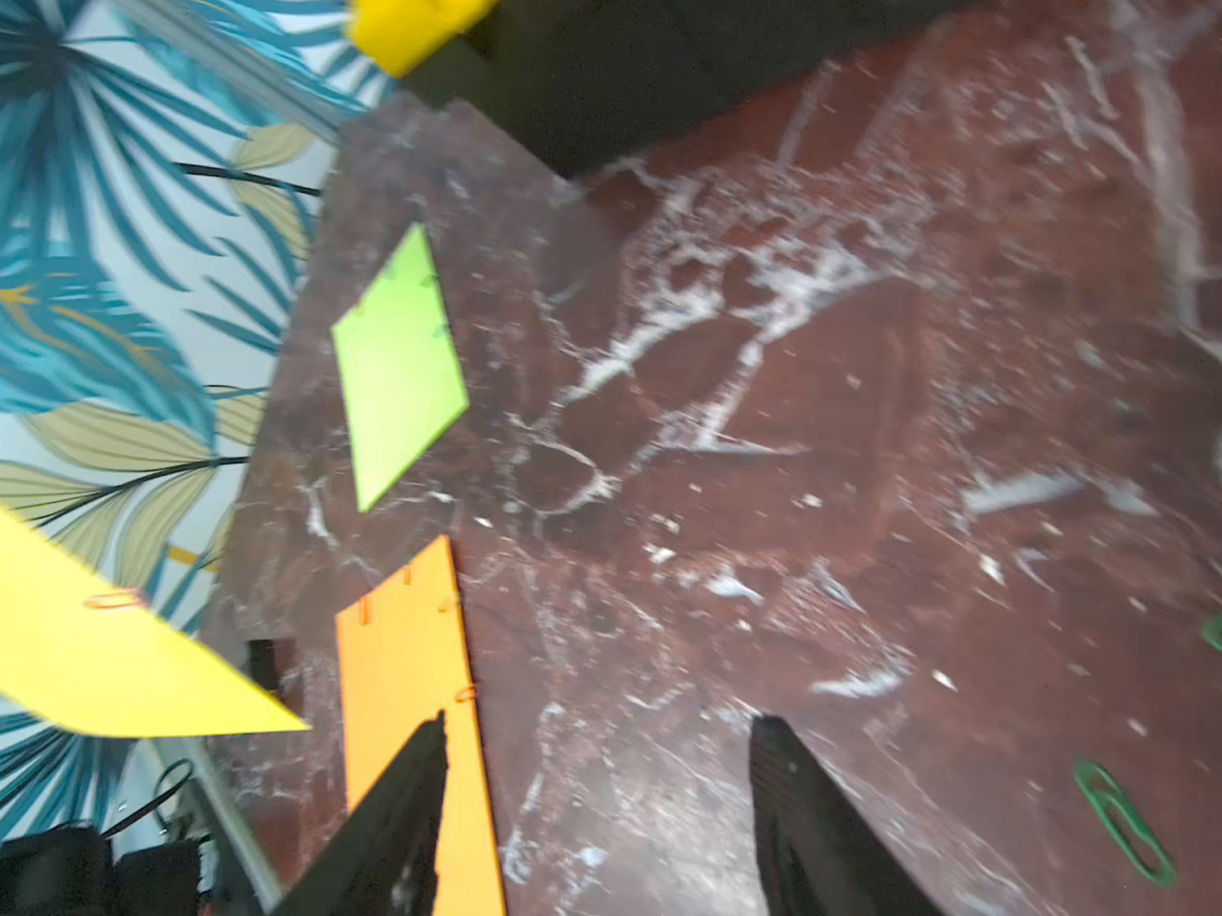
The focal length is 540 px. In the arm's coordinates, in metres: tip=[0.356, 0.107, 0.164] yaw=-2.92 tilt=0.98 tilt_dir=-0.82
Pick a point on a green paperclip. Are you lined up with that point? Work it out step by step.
Green paperclip: pixel (1106, 797)
Going straight down, the gripper lands at: (837, 690)
Offset right in the picture ≈ 0.074 m
Offset up in the picture ≈ -0.024 m
Picture right, in the arm's axes = (cos(yaw), sin(yaw)) = (cos(-2.92), sin(-2.92)) = (-0.976, -0.220)
Picture up, in the arm's axes = (-sin(yaw), cos(yaw)) = (0.220, -0.976)
Move = offset right × picture right + offset up × picture up = 0.074 × (-0.976, -0.220) + (-0.024) × (0.220, -0.976) = (-0.078, 0.007) m
Target = tip + move = (0.356, 0.107) + (-0.078, 0.007) = (0.278, 0.114) m
Distance to move = √((-0.078)² + 0.007²) = 0.078 m
Lined up (within 0.02 m)? 0.078 ≥ 0.02, so no
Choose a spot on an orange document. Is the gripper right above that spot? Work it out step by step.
Orange document: pixel (402, 629)
Going straight down, the gripper lands at: (837, 690)
Offset right in the picture ≈ -0.298 m
Offset up in the picture ≈ 0.022 m
Picture right, in the arm's axes = (cos(yaw), sin(yaw)) = (cos(-2.92), sin(-2.92)) = (-0.976, -0.220)
Picture up, in the arm's axes = (-sin(yaw), cos(yaw)) = (0.220, -0.976)
Move = offset right × picture right + offset up × picture up = -0.298 × (-0.976, -0.220) + 0.022 × (0.220, -0.976) = (0.296, 0.044) m
Target = tip + move = (0.356, 0.107) + (0.296, 0.044) = (0.652, 0.151) m
Distance to move = √(0.296² + 0.044²) = 0.299 m
Lined up (within 0.02 m)? 0.299 ≥ 0.02, so no
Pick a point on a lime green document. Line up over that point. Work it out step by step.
Lime green document: pixel (402, 380)
Going straight down, the gripper lands at: (837, 690)
Offset right in the picture ≈ -0.333 m
Offset up in the picture ≈ 0.213 m
Picture right, in the arm's axes = (cos(yaw), sin(yaw)) = (cos(-2.92), sin(-2.92)) = (-0.976, -0.220)
Picture up, in the arm's axes = (-sin(yaw), cos(yaw)) = (0.220, -0.976)
Move = offset right × picture right + offset up × picture up = -0.333 × (-0.976, -0.220) + 0.213 × (0.220, -0.976) = (0.372, -0.135) m
Target = tip + move = (0.356, 0.107) + (0.372, -0.135) = (0.728, -0.028) m
Distance to move = √(0.372² + (-0.135)²) = 0.396 m
Lined up before the move (within 0.02 m)? 0.396 ≥ 0.02, so no
